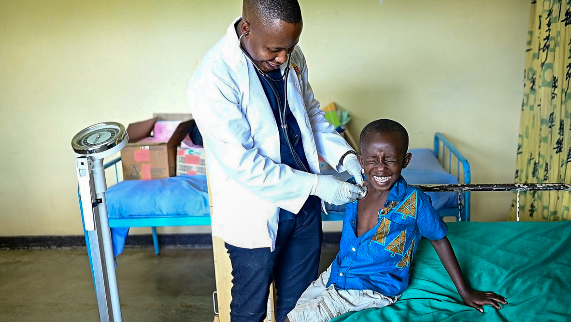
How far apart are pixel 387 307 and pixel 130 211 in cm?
209

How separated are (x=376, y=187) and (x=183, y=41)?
2779 millimetres

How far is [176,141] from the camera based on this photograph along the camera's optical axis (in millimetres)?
3691

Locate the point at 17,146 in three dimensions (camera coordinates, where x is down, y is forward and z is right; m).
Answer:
(-0.13, 4.33, -2.49)

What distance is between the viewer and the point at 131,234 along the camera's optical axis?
4.43m

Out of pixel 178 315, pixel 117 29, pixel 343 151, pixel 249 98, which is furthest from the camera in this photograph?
pixel 117 29

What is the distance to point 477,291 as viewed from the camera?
1.83 m

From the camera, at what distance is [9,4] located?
4090 millimetres

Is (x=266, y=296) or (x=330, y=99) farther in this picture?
(x=330, y=99)

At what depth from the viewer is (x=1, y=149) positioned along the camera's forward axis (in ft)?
14.2

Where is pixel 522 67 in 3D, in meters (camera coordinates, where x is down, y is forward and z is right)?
(-0.80, 3.99, 2.03)

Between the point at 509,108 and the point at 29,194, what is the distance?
176 inches

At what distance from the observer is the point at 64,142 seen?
4.32 m

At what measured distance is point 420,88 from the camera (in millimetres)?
4105

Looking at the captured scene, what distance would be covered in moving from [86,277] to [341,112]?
8.48 feet

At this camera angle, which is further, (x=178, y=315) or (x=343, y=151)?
(x=178, y=315)

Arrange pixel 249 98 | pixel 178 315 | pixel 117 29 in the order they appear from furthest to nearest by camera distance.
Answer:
pixel 117 29, pixel 178 315, pixel 249 98

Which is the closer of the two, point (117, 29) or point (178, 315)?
point (178, 315)

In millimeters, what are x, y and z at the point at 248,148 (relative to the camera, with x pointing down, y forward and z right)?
(-49, 1812, -144)

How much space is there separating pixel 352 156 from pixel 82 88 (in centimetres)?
306

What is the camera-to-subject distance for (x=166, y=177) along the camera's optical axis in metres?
3.64

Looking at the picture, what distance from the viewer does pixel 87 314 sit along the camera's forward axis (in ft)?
10.8

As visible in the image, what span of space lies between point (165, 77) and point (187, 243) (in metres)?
1.56
